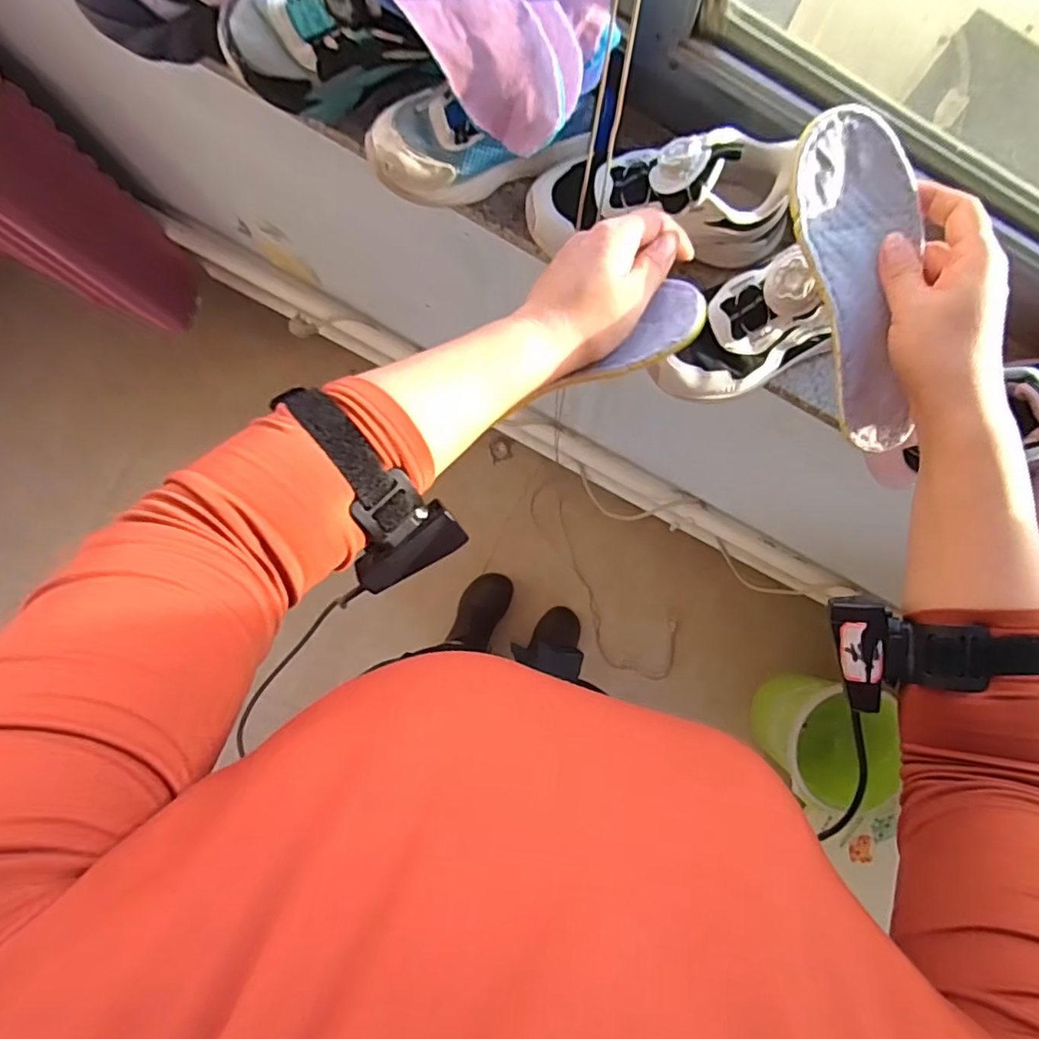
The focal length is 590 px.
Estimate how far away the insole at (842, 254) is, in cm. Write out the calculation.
Edge pixels: (840, 104), (894, 449)
Actual span: about 21.2 cm
Apparent span = sqrt((894 - 840)^2 + (449 - 104)^2) = 349 px
Depth = focal length * actual span / apparent span = 590 * 21.2 / 349 = 35.8 cm
